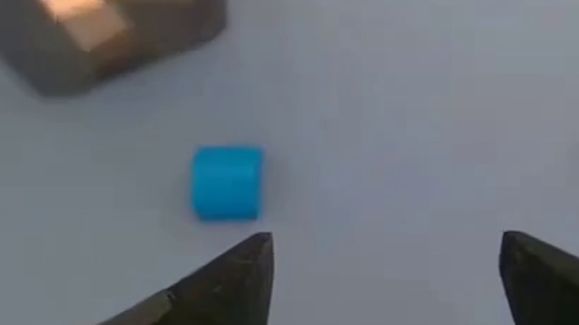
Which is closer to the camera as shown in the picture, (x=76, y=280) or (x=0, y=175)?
(x=76, y=280)

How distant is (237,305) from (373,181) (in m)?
0.158

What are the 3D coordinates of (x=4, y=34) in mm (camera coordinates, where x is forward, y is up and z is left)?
(226, 59, 130)

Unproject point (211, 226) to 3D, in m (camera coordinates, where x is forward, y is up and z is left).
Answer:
(0.224, -0.031, 0.037)

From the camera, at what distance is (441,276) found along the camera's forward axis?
7.88 inches

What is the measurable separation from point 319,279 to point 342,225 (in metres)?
0.028

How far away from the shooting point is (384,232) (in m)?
0.214

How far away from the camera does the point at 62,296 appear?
0.696 feet

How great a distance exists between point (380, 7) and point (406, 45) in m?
0.037

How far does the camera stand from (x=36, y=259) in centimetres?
22.3

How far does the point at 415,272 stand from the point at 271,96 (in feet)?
0.411

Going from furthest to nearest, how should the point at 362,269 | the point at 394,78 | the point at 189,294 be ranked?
the point at 394,78 > the point at 362,269 > the point at 189,294

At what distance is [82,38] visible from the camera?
0.800 feet

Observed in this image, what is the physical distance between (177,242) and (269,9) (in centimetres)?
16.3

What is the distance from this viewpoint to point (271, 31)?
0.289 meters

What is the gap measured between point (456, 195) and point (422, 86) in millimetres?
71

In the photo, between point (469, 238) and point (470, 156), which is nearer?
point (469, 238)

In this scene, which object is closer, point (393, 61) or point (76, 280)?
point (76, 280)

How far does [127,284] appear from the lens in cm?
21.2

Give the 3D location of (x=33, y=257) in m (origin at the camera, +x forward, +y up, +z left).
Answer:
(0.223, -0.044, 0.117)

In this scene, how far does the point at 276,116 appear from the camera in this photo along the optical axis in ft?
0.837

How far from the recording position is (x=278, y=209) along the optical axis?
22.5 centimetres

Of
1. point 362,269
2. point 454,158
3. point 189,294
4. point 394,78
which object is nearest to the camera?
point 189,294
